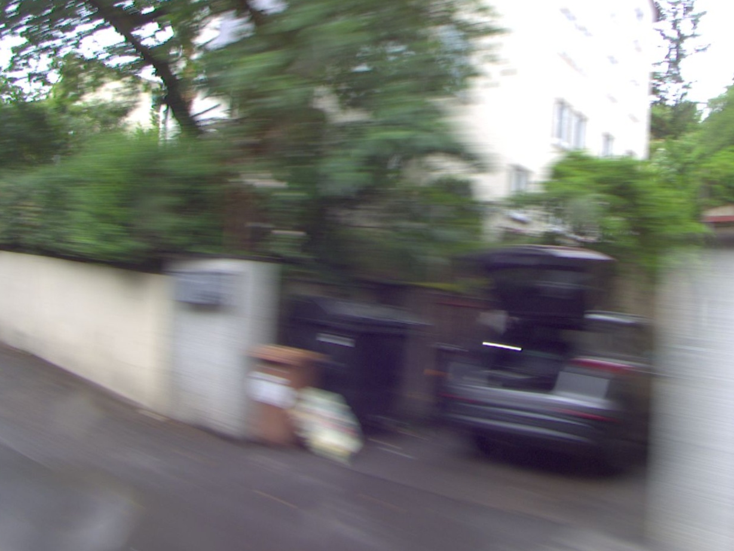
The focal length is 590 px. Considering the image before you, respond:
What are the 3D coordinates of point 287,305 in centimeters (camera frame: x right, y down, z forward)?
(-85, 33, 666)

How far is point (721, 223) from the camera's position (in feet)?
65.2

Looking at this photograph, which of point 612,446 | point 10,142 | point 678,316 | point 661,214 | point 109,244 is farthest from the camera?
point 678,316

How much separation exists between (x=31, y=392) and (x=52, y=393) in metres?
0.19

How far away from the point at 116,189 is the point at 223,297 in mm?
1689

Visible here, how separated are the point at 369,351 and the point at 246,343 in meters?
1.22

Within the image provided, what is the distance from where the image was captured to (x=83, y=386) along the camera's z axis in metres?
7.19

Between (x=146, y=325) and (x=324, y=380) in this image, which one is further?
(x=146, y=325)

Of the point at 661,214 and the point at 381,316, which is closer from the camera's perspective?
the point at 381,316

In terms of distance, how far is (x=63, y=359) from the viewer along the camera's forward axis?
26.4ft

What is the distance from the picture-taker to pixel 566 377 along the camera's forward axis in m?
5.48

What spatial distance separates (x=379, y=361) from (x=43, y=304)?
5033 millimetres

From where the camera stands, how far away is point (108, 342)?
23.4 ft

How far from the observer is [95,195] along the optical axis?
6.50m

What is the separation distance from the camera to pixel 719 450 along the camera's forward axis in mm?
3091

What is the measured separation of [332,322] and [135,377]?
2.28m

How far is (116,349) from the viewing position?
6.97 meters

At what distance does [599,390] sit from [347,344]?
2.46 metres

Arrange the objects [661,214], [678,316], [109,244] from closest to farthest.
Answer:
[109,244]
[661,214]
[678,316]

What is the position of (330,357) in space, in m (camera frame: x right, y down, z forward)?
(-0.35, 0.79, 5.94)

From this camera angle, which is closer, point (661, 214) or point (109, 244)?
point (109, 244)

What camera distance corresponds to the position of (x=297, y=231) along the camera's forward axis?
7379mm

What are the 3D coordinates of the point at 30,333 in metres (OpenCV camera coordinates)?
(-4.69, 0.81, 8.88)
